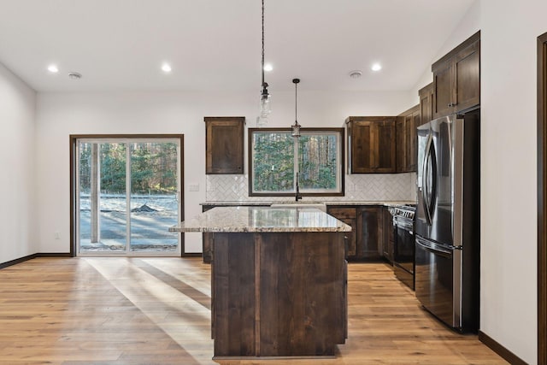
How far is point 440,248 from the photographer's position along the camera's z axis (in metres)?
2.92

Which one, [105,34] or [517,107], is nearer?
[517,107]

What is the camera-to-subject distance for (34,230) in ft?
18.3

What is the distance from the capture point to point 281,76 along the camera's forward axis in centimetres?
516

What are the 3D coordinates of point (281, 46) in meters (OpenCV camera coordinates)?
(0.10, -1.70, 4.44)

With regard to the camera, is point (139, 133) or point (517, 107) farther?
point (139, 133)

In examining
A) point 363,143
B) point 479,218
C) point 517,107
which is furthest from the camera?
point 363,143

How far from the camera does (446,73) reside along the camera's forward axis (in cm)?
332

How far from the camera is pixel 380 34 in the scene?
167 inches

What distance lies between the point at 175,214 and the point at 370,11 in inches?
158

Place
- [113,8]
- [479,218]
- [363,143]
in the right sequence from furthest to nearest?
[363,143] → [113,8] → [479,218]

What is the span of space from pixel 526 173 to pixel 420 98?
2.27 meters

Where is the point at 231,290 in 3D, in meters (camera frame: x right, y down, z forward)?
(-0.28, 0.71, 2.33)

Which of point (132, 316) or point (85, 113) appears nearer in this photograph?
point (132, 316)

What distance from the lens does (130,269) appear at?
482 cm

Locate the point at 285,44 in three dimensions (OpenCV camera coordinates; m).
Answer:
(0.15, -1.71, 4.41)

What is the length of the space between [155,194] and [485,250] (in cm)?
465

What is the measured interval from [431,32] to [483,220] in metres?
2.59

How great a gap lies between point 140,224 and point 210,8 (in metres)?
3.51

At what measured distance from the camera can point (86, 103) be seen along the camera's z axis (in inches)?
222

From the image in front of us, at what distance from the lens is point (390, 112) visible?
18.4ft

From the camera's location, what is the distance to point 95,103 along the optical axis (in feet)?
18.5

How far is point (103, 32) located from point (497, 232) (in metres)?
4.52
